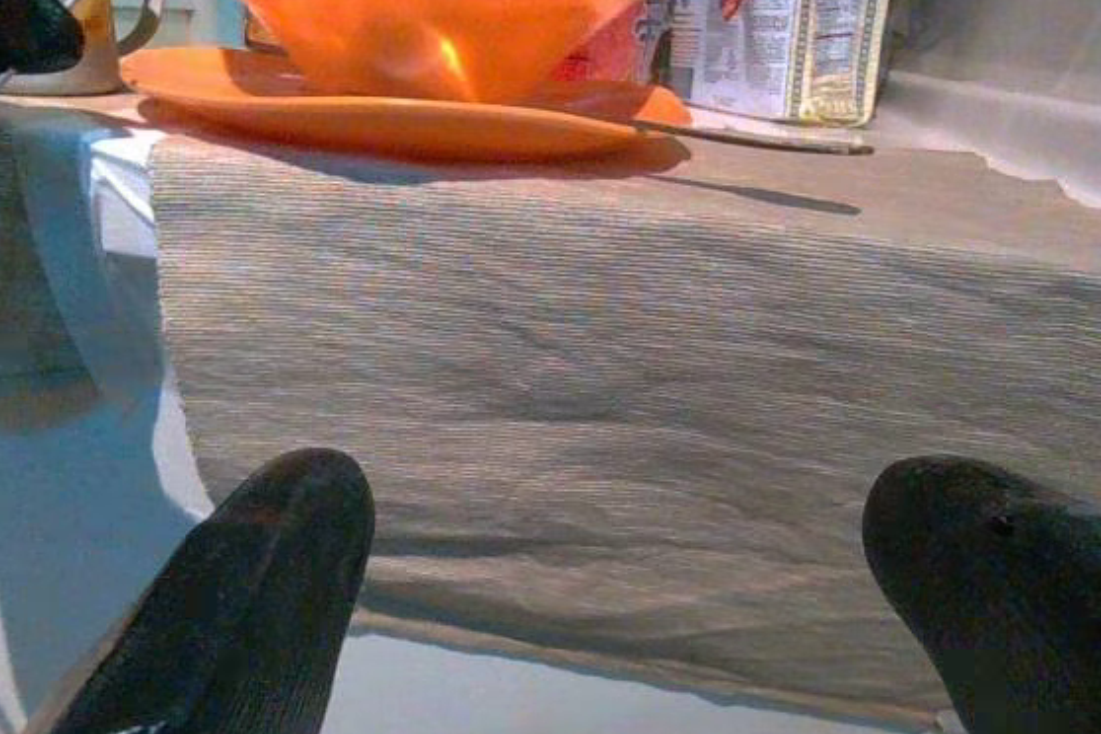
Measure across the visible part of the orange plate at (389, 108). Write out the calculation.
Actual size ≈ 17.4 cm
Endpoints: (130, 86), (638, 130)
Size in pixels = √((638 - 130)² + (130 - 86)²) = 510 px
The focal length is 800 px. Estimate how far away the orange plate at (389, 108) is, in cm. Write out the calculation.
Distance from the camera = focal length · actual size / size in pixels = 800 · 17.4 / 510 = 27.3 cm
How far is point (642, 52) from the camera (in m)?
0.504
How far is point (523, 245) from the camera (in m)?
0.238
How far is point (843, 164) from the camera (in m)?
0.342
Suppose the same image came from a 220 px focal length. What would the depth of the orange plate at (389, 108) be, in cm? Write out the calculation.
Distance from the camera = focal length · actual size / size in pixels = 220 · 17.4 / 510 = 7.5 cm
